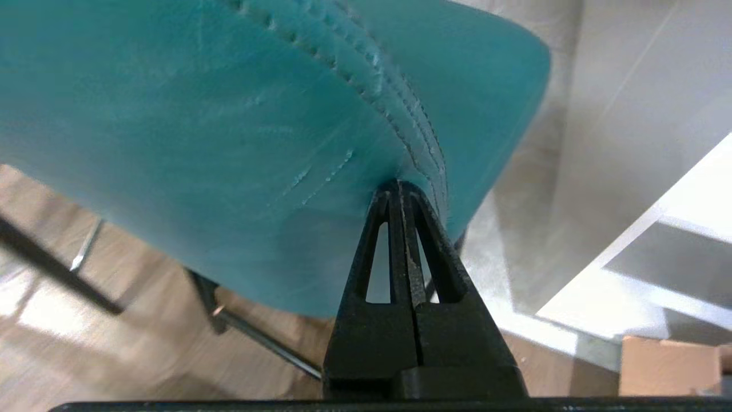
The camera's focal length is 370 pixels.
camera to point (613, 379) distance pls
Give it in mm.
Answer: About 735 mm.
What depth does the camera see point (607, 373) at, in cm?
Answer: Approximately 74.3 cm.
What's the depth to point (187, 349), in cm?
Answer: It's 78.9 cm away.
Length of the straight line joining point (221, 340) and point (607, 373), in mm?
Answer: Best guess: 815 mm.
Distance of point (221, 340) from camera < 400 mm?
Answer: no
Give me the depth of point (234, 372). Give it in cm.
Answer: It's about 76.0 cm away.
